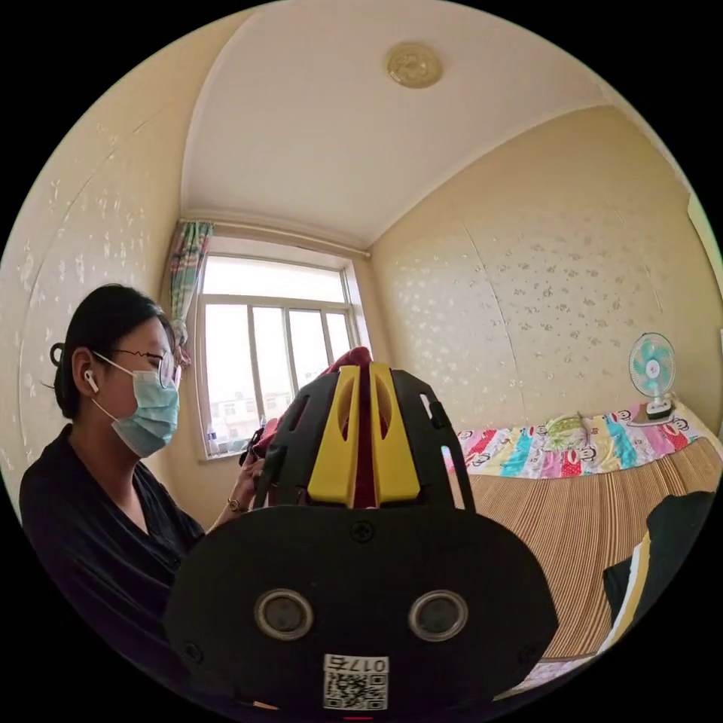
The point at [474, 420] sits 1.8 m from the camera.
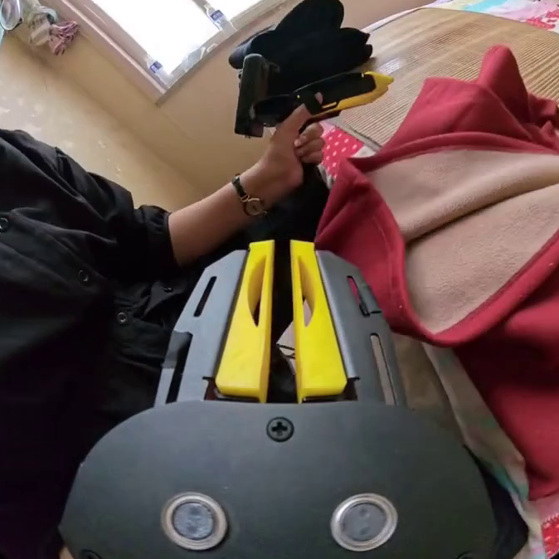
The point at [446, 70] sits 0.3 m from the camera.
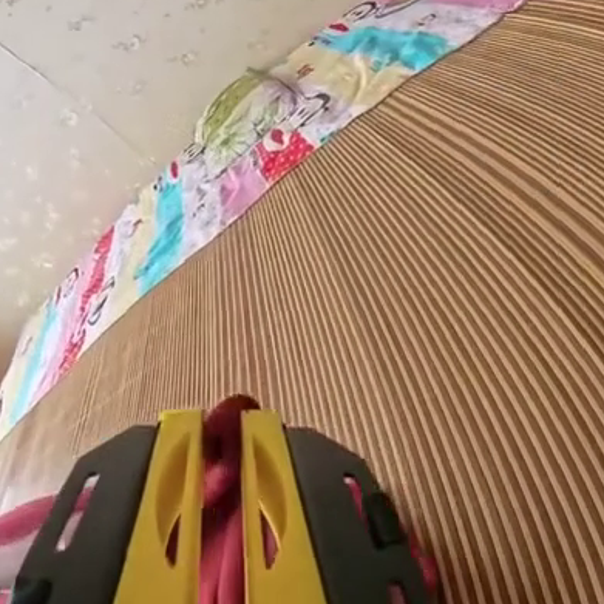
The point at [556, 258] sits 0.3 m from the camera.
